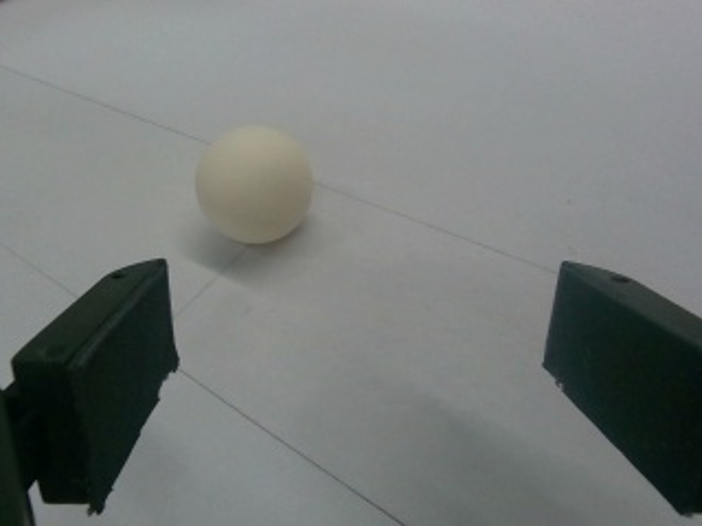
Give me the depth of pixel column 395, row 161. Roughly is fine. approximately 8 inches
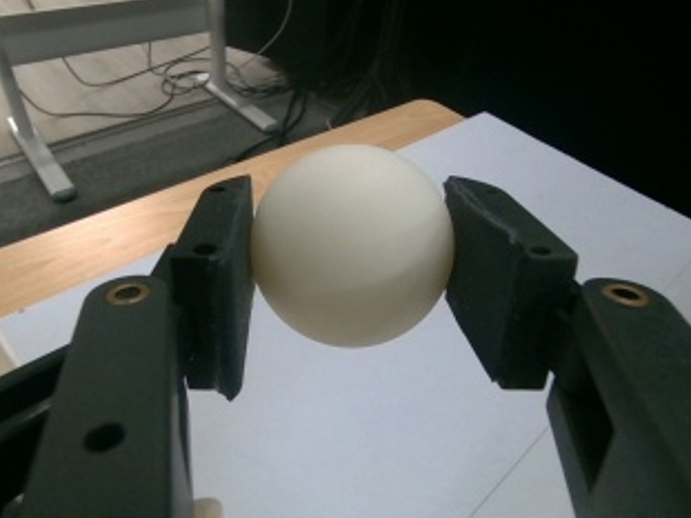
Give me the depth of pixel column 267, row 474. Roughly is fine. approximately 11 inches
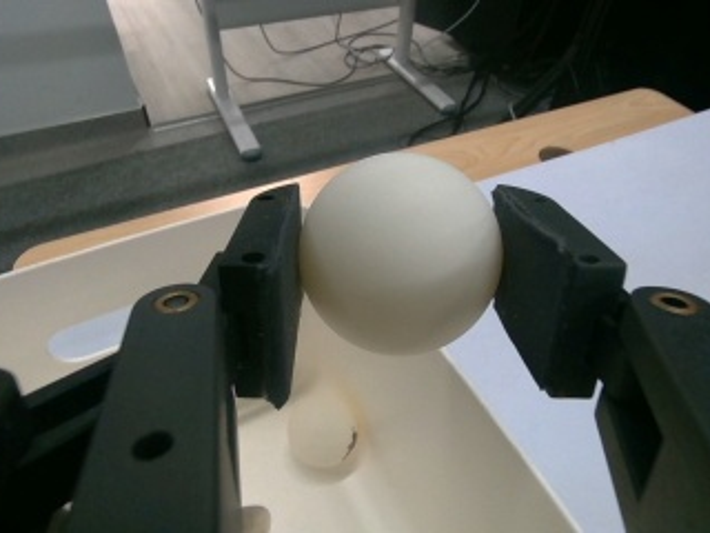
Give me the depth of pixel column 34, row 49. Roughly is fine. approximately 57 inches
